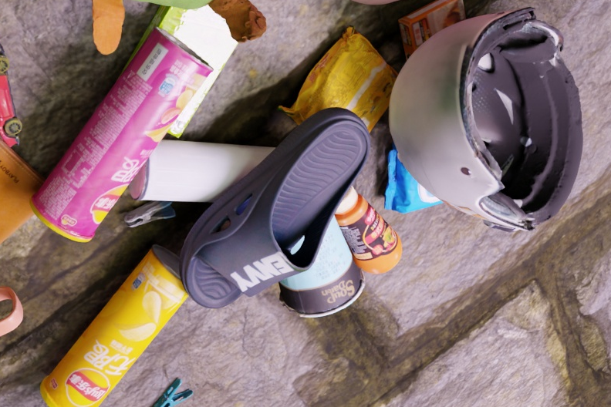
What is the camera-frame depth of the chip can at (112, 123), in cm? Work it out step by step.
Edge pixels: (184, 47), (52, 230)
Real size parallel to the image plane ~ 21.7 cm
Size in the image = sqrt((184 - 52)**2 + (230 - 47)**2) = 226 px
Focal length ~ 710 px
Distance = focal length * real size / size in the image = 710 * 21.7 / 226 = 68.2 cm
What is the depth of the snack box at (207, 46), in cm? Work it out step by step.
Edge pixels: (230, 33), (168, 133)
Real size parallel to the image plane ~ 12.0 cm
Size in the image = sqrt((230 - 168)**2 + (133 - 33)**2) = 118 px
Distance = focal length * real size / size in the image = 710 * 12.0 / 118 = 72.2 cm
